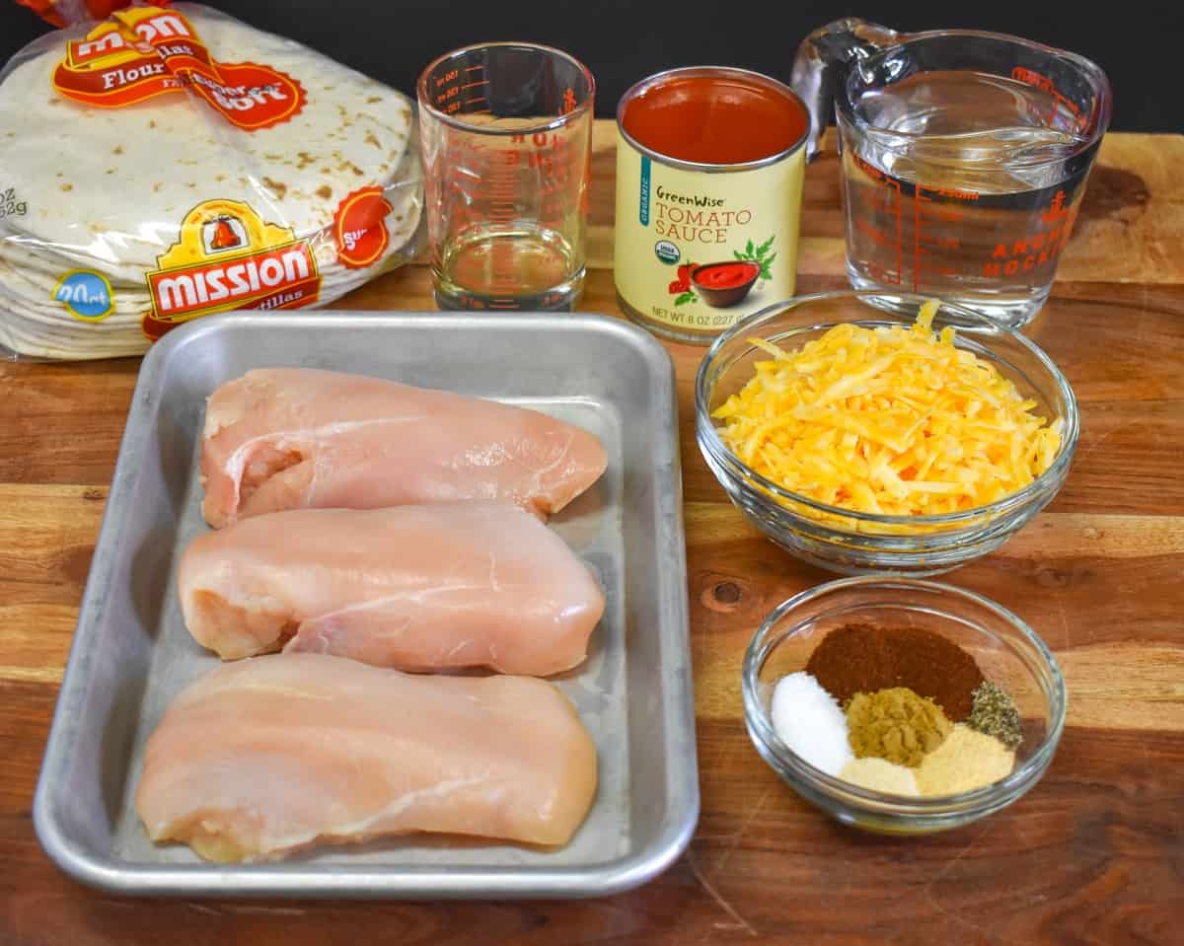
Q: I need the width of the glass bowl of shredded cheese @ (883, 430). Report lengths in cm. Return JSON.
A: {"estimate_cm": 14.6}
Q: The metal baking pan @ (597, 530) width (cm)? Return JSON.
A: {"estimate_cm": 24.4}
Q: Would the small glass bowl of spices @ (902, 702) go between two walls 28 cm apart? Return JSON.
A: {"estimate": true}
